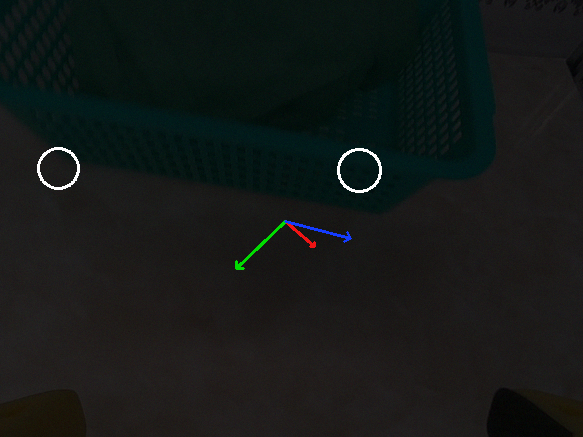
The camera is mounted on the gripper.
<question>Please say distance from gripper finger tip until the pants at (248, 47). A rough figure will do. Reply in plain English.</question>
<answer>I estimate 262 mm.</answer>
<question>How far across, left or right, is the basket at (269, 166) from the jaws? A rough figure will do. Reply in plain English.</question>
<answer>Probably 14 mm left.</answer>
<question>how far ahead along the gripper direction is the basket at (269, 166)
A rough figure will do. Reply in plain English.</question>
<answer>About 226 mm, forward only.</answer>
